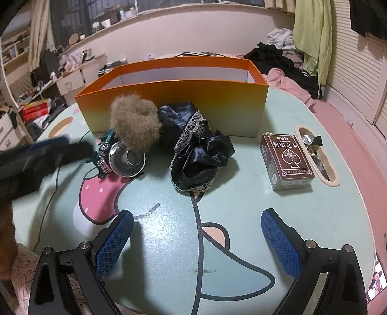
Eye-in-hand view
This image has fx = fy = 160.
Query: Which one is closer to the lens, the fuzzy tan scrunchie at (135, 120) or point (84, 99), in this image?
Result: the fuzzy tan scrunchie at (135, 120)
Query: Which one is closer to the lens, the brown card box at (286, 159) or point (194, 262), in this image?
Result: point (194, 262)
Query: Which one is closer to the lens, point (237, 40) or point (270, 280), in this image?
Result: point (270, 280)
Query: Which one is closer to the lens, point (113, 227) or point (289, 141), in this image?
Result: point (113, 227)
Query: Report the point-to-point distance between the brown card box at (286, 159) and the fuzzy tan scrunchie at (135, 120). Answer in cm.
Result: 13.5 centimetres
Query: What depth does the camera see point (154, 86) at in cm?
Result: 14.1 centimetres
